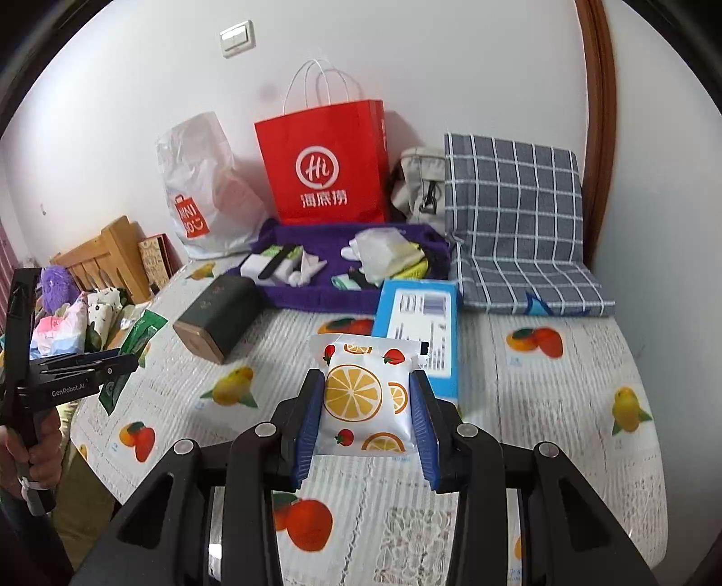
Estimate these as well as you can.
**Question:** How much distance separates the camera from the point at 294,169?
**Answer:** 47.8 cm.

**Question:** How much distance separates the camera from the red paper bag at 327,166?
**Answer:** 46.5 cm.

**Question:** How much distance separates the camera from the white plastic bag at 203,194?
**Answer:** 44.3 cm.

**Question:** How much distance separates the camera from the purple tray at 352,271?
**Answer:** 45.5 cm.

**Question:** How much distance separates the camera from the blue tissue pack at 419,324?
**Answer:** 28.1 cm.

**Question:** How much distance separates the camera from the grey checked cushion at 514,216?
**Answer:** 40.2 cm.

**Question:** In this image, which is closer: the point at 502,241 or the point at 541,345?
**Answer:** The point at 541,345.

